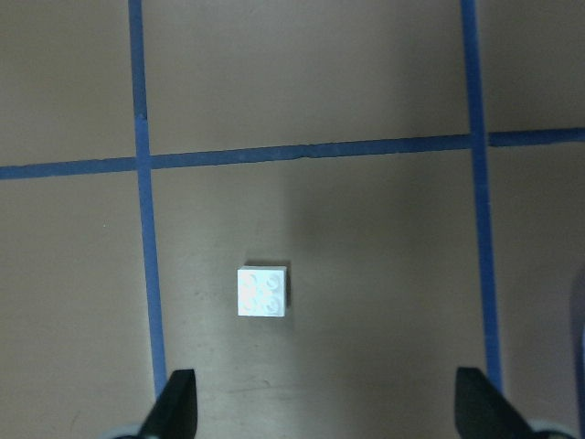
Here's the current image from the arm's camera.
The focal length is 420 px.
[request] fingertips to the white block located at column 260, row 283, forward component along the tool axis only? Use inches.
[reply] 5.1 inches
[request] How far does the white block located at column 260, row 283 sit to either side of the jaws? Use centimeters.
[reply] 3.7 centimeters left
